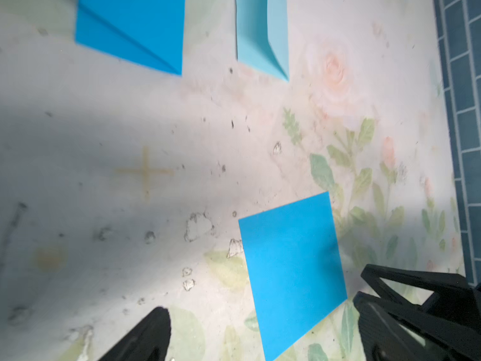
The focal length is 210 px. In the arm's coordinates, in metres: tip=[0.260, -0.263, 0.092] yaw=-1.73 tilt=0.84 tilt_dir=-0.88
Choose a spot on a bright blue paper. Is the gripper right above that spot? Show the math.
Bright blue paper: pixel (290, 241)
Going straight down, the gripper lands at: (201, 272)
Error right in the image ≈ 0.087 m
Error up in the image ≈ 0.015 m
Image right, in the arm's axes = (cos(yaw), sin(yaw)) = (cos(-1.73), sin(-1.73)) = (-0.159, -0.987)
Image up, in the arm's axes = (-sin(yaw), cos(yaw)) = (0.987, -0.159)
Move = error right × image right + error up × image up = 0.087 × (-0.159, -0.987) + 0.015 × (0.987, -0.159) = (0.001, -0.088) m
New position = tip + move = (0.260, -0.263) + (0.001, -0.088) = (0.261, -0.351) m
Distance to move = √(0.001² + (-0.088)²) = 0.088 m
Lined up (within 0.02 m)? 0.088 ≥ 0.02, so no
